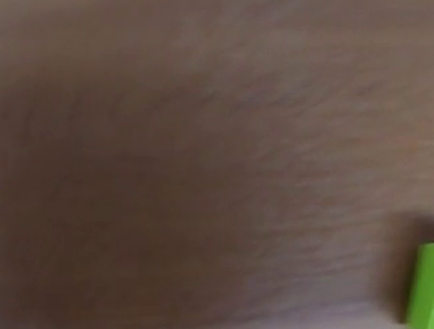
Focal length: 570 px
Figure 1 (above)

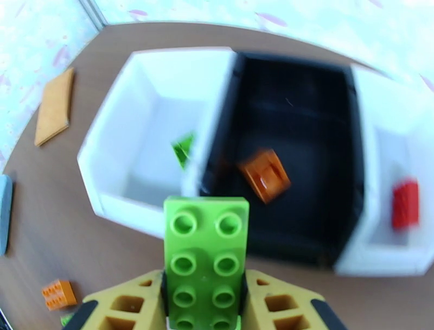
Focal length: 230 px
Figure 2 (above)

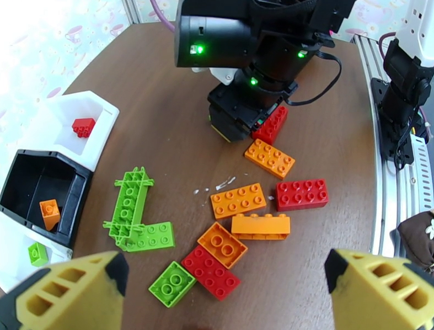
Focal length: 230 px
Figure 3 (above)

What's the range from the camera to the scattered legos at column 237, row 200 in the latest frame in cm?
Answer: 28.0 cm.
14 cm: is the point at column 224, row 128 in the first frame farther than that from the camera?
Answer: Yep.
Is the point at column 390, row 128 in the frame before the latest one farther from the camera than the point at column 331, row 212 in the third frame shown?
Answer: Nope.
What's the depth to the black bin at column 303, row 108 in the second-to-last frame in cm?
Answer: 23.4 cm.
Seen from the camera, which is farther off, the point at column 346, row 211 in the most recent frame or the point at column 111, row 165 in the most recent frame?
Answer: The point at column 111, row 165 in the most recent frame.
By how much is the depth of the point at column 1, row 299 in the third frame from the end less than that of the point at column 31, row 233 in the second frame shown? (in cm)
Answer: 9.3 cm.
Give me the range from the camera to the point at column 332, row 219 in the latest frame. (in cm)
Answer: 26.1 cm.
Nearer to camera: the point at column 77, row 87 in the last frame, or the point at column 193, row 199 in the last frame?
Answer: The point at column 193, row 199 in the last frame.
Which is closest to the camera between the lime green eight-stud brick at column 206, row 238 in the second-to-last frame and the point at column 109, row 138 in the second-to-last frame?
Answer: The lime green eight-stud brick at column 206, row 238 in the second-to-last frame.
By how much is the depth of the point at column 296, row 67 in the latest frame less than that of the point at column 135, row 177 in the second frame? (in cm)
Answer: 7.7 cm.
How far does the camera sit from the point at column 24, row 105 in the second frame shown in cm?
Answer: 40.0 cm.
